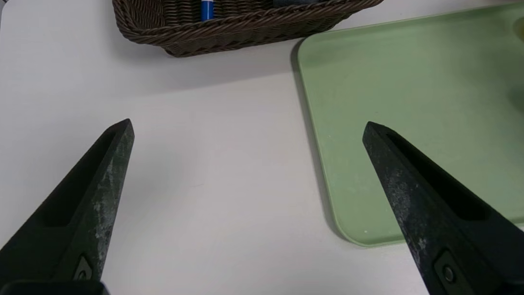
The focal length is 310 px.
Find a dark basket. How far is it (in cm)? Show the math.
Position in the image: (232, 28)
Endpoints: (114, 11), (358, 11)
Size in the image = 358 - 114 = 244 px
True size ≈ 26.1 cm
Depth = focal length * true size / size in the image = 310 * 26.1 / 244 = 33.2 cm
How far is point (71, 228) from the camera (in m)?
0.073
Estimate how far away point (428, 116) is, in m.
0.372
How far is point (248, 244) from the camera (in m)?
0.348
